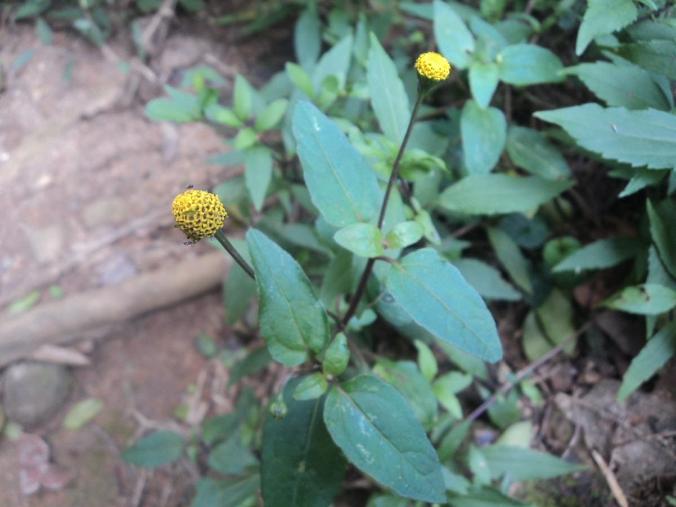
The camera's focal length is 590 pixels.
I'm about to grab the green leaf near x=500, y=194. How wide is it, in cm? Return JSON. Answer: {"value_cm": 1.0}
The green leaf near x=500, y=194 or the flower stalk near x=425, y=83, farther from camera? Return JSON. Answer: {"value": "green leaf"}
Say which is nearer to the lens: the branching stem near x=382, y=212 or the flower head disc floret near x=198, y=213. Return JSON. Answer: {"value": "flower head disc floret"}
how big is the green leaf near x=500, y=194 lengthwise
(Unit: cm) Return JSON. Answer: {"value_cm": 3.5}
